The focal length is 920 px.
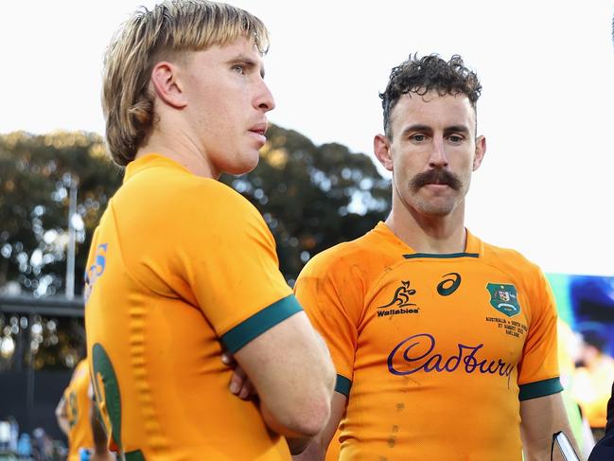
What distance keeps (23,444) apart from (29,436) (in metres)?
3.53

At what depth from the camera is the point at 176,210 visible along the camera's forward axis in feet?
7.24

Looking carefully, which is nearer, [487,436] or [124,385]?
[124,385]

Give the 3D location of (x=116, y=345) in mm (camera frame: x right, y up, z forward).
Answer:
(-465, -280, 2246)

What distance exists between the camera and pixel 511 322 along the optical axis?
3632 millimetres

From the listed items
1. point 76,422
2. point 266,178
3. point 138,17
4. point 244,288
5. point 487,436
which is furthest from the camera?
point 266,178

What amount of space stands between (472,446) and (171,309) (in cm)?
170

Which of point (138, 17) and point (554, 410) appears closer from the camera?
point (138, 17)

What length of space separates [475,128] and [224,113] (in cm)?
176

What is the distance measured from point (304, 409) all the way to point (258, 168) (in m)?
38.1

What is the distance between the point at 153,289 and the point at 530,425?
213 cm

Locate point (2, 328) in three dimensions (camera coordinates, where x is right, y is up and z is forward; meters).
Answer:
(-12.07, -3.90, 36.38)

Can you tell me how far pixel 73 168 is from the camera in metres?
40.5

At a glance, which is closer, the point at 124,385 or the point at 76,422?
the point at 124,385

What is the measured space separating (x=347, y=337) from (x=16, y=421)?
26.4 meters

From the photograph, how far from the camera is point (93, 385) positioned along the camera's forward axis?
2.47 m

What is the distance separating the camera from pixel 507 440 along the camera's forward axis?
3566mm

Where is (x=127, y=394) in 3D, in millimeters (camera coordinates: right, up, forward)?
(-439, -400, 2242)

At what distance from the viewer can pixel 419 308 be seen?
3.62 meters

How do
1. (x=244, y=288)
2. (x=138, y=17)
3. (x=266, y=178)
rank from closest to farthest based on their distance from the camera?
1. (x=244, y=288)
2. (x=138, y=17)
3. (x=266, y=178)

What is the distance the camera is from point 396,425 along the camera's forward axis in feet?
11.5

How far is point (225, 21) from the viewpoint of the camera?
2.51m

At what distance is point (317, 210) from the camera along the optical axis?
1583 inches
